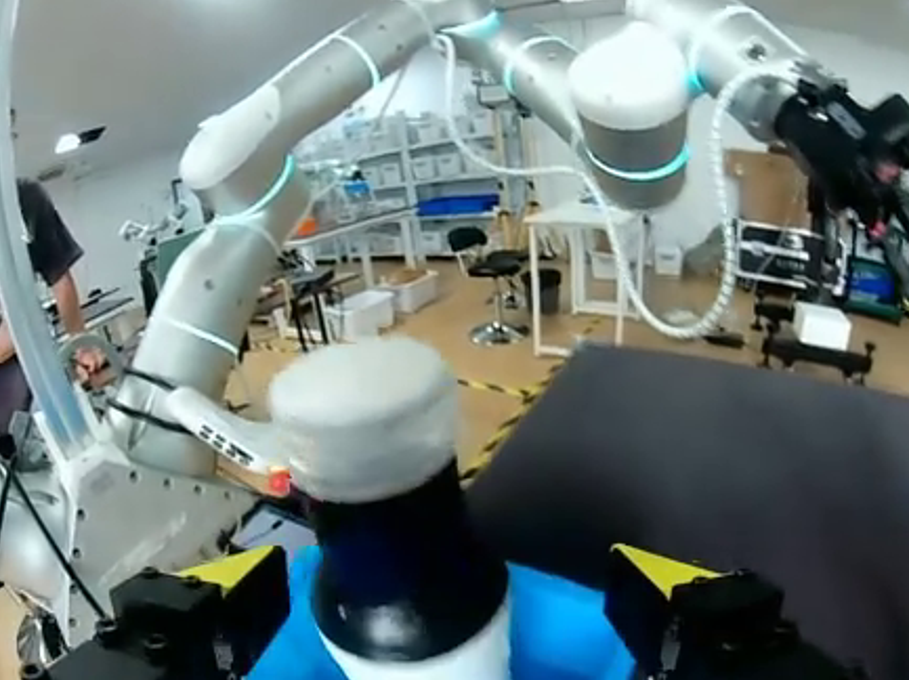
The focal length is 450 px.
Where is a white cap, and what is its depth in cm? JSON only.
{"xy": [368, 410], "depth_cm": 8.4}
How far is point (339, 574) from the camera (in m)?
0.103
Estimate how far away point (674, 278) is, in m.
3.276
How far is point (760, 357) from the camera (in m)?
2.007
